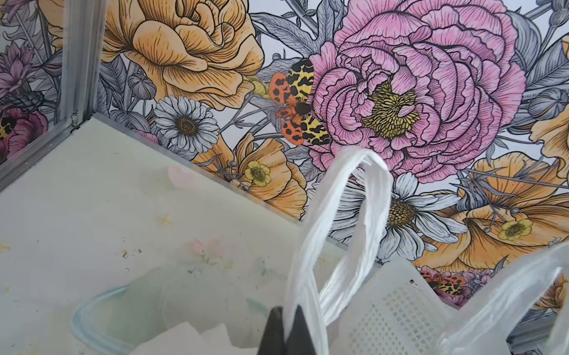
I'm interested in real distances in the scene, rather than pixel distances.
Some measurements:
How far does point (468, 146) sit from point (302, 314)?
526 mm.
Point (104, 277) is how far from the camera?
402 mm.
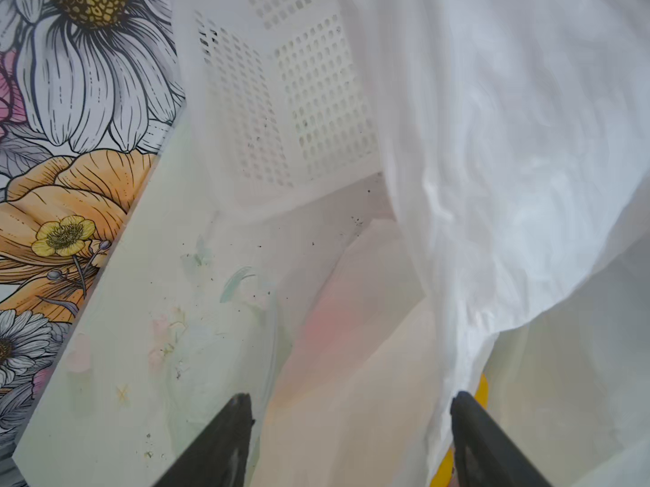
How far does point (56, 229) sit from point (117, 389)?
207 mm.
Point (117, 389) is how far from the camera?
425 mm.
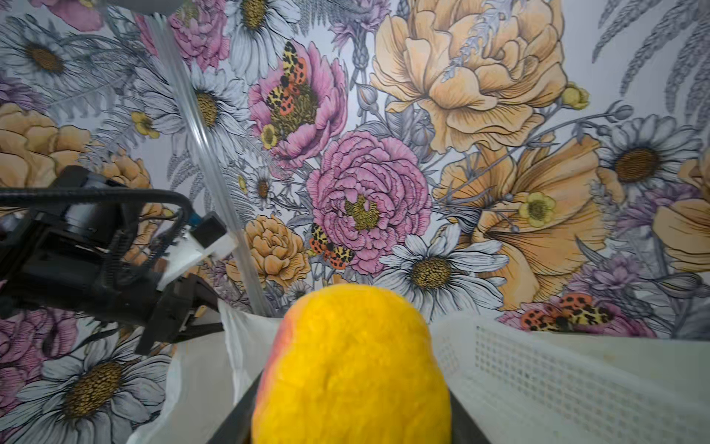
How far does point (465, 212) sit from point (87, 341)?
874 mm.
Point (608, 197) is how far from the camera?
438 mm.
